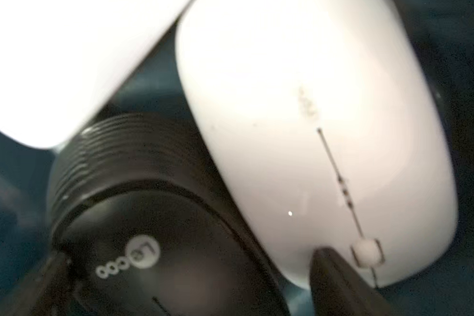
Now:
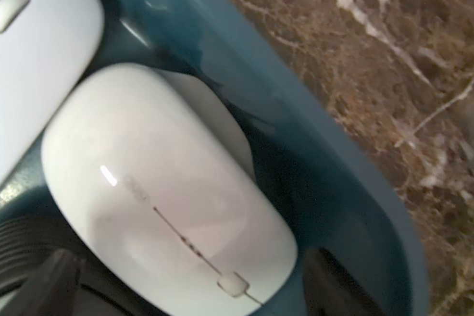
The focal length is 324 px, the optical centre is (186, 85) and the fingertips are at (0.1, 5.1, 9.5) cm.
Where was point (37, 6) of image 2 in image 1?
out of view
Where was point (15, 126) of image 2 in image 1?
[152, 5]
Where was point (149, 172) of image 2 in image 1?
[326, 80]
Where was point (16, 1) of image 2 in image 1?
out of view
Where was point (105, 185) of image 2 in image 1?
[264, 89]
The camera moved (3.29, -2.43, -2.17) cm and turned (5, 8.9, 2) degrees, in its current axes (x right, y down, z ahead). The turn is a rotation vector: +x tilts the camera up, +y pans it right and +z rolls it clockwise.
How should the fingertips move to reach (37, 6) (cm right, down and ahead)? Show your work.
Same point in image 1: out of view, so can't triangulate
Depth ≈ 10.3 cm
Right of the camera = (x − centre x) × depth / focal length = (37 − 186) × 10.3 / 324 = -4.7 cm
Down from the camera = (y − centre y) × depth / focal length = (6 − 85) × 10.3 / 324 = -2.5 cm
Offset = (right, down, depth) − fingertips = (-4.7, -2.5, 10.3) − (0.1, 5.1, 9.5) = (-4.8, -7.6, 0.8) cm
Would closing now pinch that exact spot? no
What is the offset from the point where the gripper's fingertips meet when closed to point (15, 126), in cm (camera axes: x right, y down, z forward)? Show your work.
Same point in image 1: (152, 5)
Lens distortion: small
Without the rotation = (152, 5) rotated by (-5, -8.9, -2) degrees = (99, 35)
Disparity in y = 35 − 126 = -91 px
Pixels from centre = 35 − 85 = -50 px
Depth = (focal length × move down − pixels from centre × move ahead) / disparity = (324 × (-2.43) − (-50) × (-2.17)) / (-91) = (-787.32 − 108.5) / (-91) = -895.82 / (-91) = 9.8 cm
Right of the camera = (x − centre x) × depth / focal length = (15 − 186) × 9.8 / 324 = -5.2 cm
Down from the camera = (y − centre y) × depth / focal length = (126 − 85) × 9.8 / 324 = 1.2 cm
Offset = (right, down, depth) − fingertips = (-5.2, 1.2, 9.8) − (0.1, 5.1, 9.5) = (-5.3, -3.9, 0.3) cm
Would closing now pinch that exact spot? no
